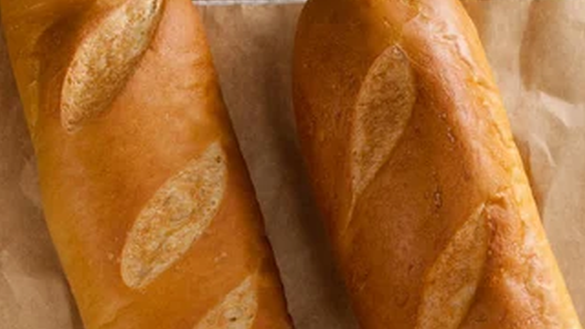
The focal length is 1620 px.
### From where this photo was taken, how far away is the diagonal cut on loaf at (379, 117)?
Roughly 64 centimetres.

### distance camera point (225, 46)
Roughly 69 centimetres.

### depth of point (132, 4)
Roughly 65 centimetres.

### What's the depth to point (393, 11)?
Roughly 65 centimetres.

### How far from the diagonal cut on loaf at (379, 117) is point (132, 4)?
Roughly 11 centimetres.

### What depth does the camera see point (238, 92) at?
Roughly 69 centimetres.

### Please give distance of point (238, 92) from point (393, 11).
Roughly 9 centimetres.

